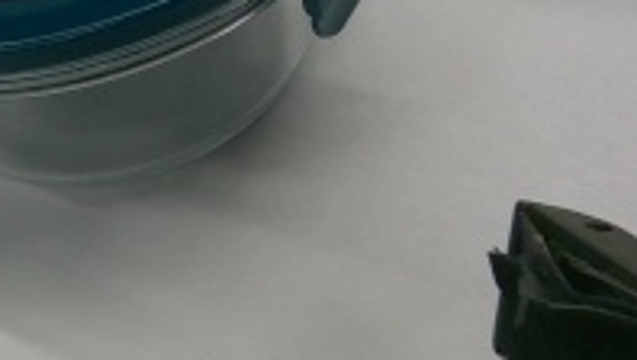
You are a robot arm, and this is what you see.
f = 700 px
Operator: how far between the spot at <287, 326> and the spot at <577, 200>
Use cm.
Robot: 7.7 cm
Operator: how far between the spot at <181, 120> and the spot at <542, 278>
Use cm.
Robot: 10.3 cm
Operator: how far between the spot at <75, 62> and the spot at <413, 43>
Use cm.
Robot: 11.7 cm
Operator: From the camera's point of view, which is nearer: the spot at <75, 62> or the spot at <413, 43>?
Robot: The spot at <75, 62>
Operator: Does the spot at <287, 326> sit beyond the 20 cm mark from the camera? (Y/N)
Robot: N
